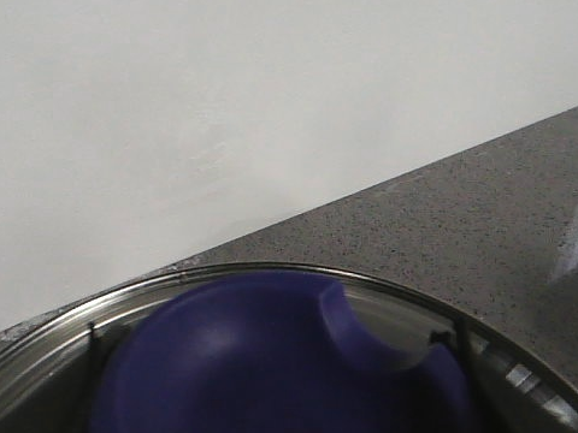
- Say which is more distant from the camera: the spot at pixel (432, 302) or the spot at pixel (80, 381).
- The spot at pixel (432, 302) lies farther out.
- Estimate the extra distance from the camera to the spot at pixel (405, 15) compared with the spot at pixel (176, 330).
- Around 0.330m, I think.
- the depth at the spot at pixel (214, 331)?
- About 0.109m.
